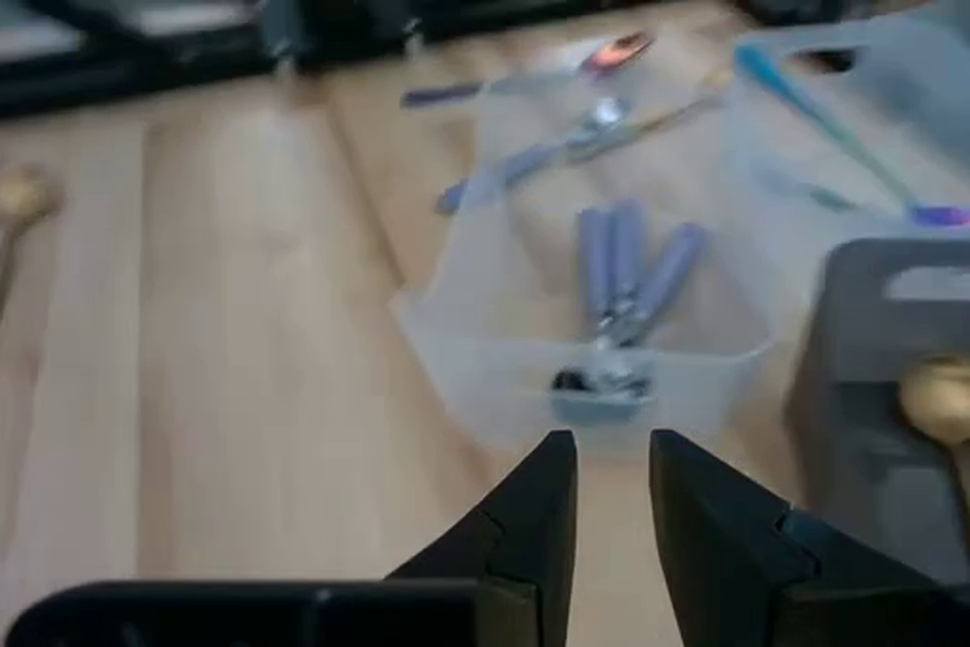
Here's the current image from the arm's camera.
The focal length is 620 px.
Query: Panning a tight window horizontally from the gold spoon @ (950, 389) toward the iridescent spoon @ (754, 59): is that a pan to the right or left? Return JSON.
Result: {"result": "left"}
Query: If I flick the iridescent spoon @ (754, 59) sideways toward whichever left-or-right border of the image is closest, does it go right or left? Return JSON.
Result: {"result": "right"}
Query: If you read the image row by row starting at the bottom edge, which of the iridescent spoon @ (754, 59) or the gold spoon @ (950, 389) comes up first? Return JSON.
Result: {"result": "the gold spoon"}
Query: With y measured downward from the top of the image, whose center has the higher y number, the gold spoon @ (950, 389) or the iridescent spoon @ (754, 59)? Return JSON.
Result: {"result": "the gold spoon"}
